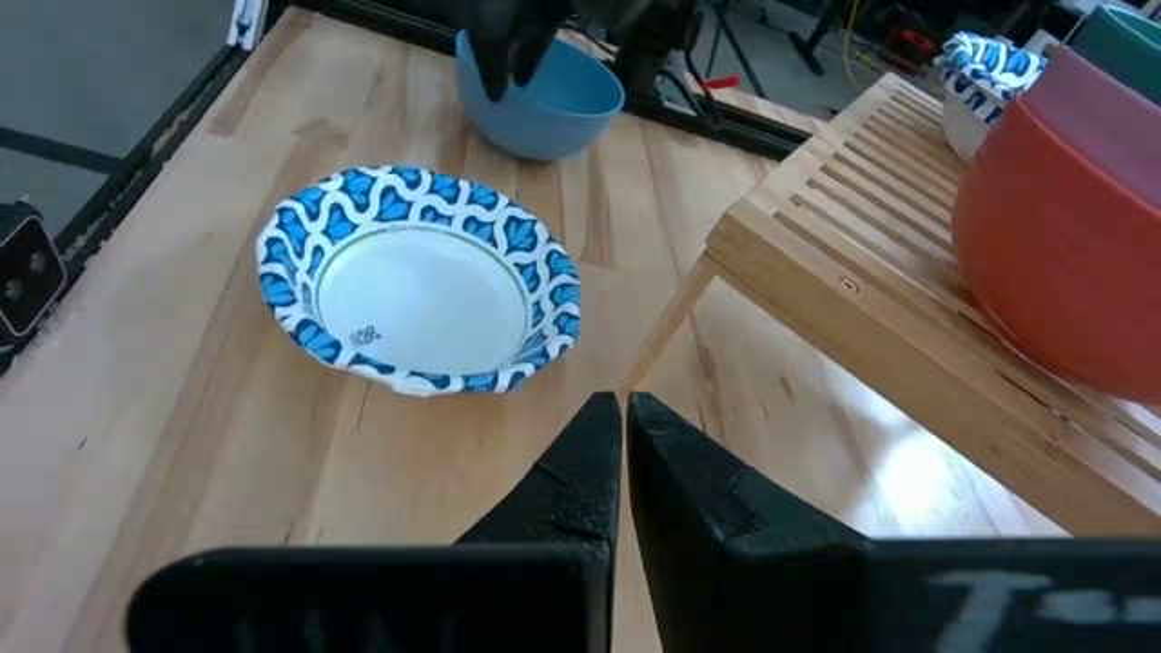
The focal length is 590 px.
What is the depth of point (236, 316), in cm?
31.9
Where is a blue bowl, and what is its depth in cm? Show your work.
Location: (550, 116)
Opposite edges: (458, 91), (621, 107)
Apparent size = sqrt((621 - 458)^2 + (107 - 91)^2) = 164 px
Actual size: about 14.0 cm
Distance = focal length * actual size / apparent size = 590 * 14.0 / 164 = 50.4 cm
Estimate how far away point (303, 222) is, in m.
0.334
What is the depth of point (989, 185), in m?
0.214
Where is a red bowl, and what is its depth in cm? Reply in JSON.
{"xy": [1054, 233], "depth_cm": 19.2}
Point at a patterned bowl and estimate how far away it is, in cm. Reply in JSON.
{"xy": [421, 283], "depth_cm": 37.0}
